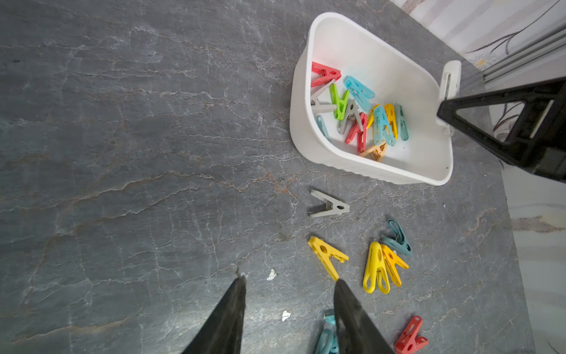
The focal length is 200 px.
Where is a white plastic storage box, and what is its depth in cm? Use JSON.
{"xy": [342, 46], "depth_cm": 25.5}
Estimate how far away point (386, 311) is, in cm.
26.1
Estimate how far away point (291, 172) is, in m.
0.235
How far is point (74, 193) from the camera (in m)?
0.149
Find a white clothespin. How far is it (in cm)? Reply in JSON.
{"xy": [337, 207], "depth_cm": 24.6}
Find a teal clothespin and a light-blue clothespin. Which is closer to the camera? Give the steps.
Teal clothespin: pixel (401, 126), depth ≈ 33.5 cm
Light-blue clothespin: pixel (362, 93), depth ≈ 29.8 cm
Compare the depths: 29.8 < 33.5
Closer: light-blue clothespin
